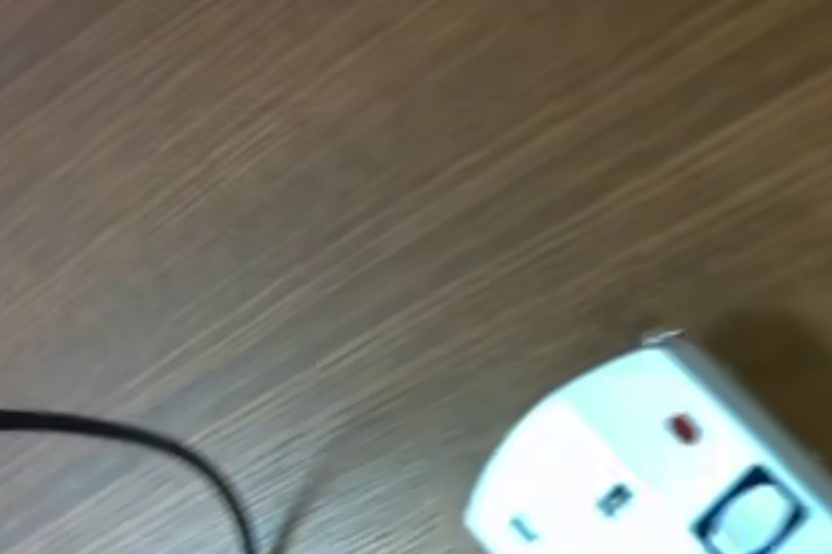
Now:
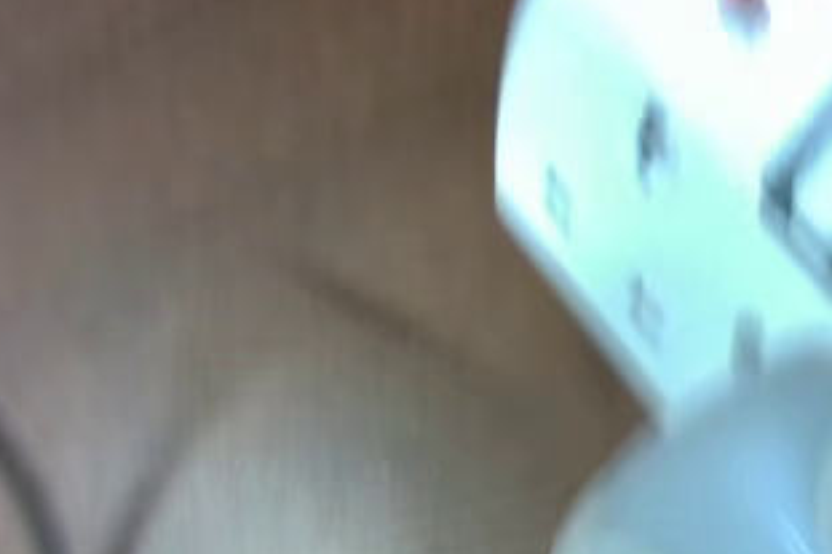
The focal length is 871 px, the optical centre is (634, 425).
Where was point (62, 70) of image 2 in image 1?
[133, 464]
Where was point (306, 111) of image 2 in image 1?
[315, 492]
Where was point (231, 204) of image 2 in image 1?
out of view
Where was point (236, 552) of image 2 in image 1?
out of view
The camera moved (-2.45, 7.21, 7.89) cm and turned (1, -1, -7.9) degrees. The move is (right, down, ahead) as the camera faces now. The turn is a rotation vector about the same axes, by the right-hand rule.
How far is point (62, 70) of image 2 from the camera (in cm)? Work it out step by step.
Same point in image 1: (133, 464)
Lens distortion: small
With the camera's turn undone = (133, 464) rotated by (-1, 1, 7.9) degrees = (151, 411)
Shift in y = 411 - 70 = 341 px
Pixels from centre = 411 - 425 = -14 px
Depth = (focal length * move down - pixels from centre * move ahead) / shift = (871 * 7.21 - (-14) * 7.89) / 341 = (6279.91 - (-110.46)) / 341 = 6390.37 / 341 = 18.7 cm
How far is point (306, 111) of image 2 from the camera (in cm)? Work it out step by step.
Same point in image 1: (315, 492)
Lens distortion: small
With the camera's turn undone = (315, 492) rotated by (-1, 1, 7.9) degrees = (325, 464)
Shift in y = 464 - 111 = 353 px
Pixels from centre = 464 - 425 = 39 px
Depth = (focal length * move down - pixels from centre * move ahead) / shift = (871 * 7.21 - 39 * 7.89) / 353 = (6279.91 - 307.71) / 353 = 5972.2 / 353 = 16.9 cm
